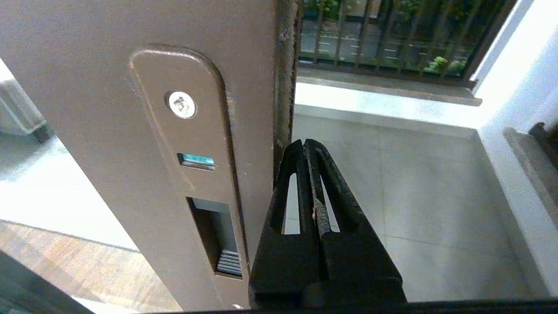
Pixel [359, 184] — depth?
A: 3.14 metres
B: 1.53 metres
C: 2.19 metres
B: 1.53 metres
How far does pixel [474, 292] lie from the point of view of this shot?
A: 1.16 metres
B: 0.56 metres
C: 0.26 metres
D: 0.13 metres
A: 1.16 metres
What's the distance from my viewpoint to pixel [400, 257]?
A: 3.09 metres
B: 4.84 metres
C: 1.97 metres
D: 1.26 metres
D: 1.26 metres
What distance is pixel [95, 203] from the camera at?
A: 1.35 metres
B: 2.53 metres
A: 1.35 metres
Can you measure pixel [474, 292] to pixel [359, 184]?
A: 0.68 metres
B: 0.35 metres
A: 0.68 metres
